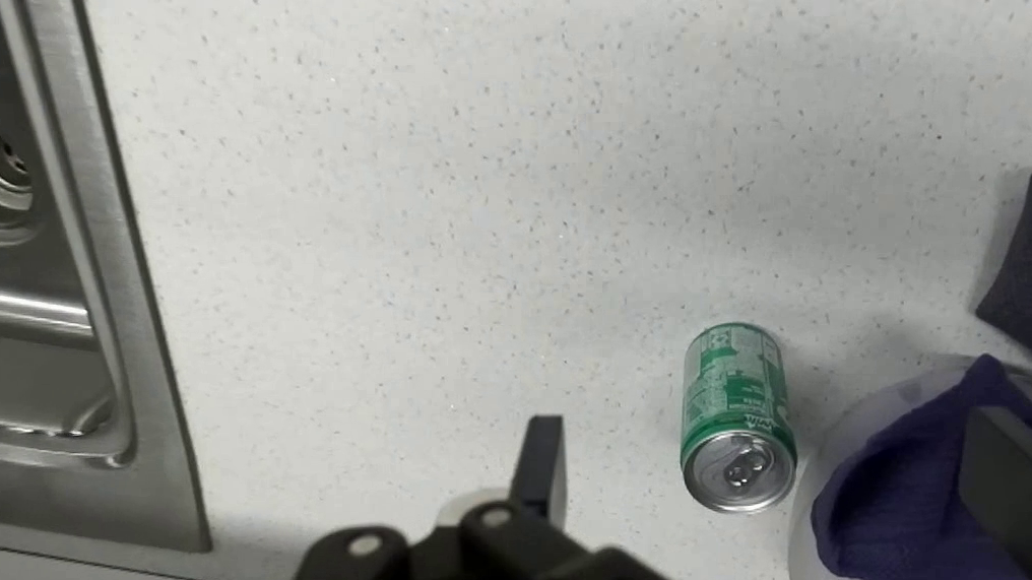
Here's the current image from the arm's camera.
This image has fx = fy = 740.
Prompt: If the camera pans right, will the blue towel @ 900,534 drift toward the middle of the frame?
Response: yes

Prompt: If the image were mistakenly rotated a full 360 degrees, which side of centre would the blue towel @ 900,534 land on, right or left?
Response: right

